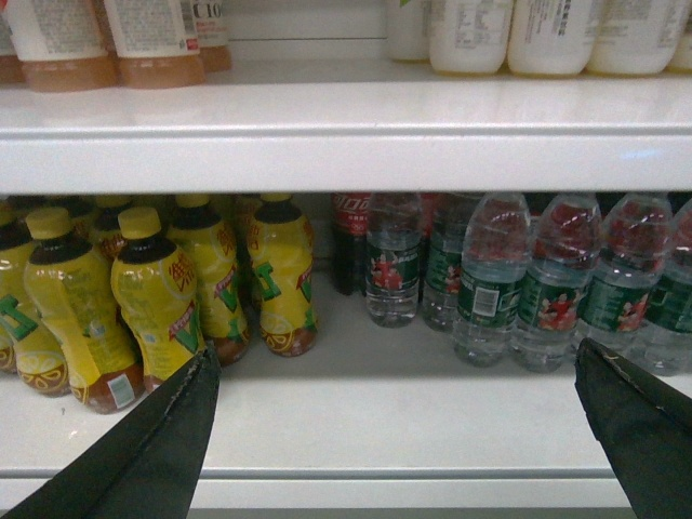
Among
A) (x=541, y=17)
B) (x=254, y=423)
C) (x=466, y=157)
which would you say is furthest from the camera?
(x=254, y=423)

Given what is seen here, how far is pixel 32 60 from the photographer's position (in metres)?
0.323

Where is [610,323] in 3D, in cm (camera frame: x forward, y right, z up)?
(43.4, 25.7, -5.4)

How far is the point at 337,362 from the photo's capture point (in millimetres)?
493

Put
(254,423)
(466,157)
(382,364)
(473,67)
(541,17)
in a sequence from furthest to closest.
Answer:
(382,364) → (254,423) → (473,67) → (541,17) → (466,157)

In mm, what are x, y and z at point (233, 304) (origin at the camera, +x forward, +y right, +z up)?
(457, -130, -35)

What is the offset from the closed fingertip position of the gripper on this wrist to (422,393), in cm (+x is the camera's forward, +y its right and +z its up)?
(35.3, 6.1, -10.6)

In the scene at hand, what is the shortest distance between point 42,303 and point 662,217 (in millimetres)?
545

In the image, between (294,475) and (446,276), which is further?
(446,276)

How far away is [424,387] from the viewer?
46.1cm

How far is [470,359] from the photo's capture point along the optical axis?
0.480 meters

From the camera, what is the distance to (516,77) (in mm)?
368

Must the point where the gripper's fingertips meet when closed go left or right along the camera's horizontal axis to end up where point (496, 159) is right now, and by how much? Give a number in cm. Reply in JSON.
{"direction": "right", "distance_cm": 6.8}

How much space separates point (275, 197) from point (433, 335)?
259 millimetres

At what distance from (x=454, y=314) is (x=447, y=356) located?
0.050 metres

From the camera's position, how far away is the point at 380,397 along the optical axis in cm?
44.9

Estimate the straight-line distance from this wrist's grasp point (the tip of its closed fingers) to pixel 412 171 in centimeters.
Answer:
15.8

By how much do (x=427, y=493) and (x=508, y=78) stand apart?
365 millimetres

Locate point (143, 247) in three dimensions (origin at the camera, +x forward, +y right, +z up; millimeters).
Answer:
(349, -172, 19)

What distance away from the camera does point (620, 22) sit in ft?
1.103

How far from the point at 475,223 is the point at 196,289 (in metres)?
0.267

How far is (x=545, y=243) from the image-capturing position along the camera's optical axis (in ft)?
1.329

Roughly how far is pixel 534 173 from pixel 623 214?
8.64 inches

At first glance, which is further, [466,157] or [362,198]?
[362,198]

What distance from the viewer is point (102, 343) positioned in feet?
1.280

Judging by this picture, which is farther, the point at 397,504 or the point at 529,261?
the point at 529,261

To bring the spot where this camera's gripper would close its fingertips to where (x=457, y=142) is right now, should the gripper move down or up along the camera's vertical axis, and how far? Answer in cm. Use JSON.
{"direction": "up", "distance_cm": 9.2}
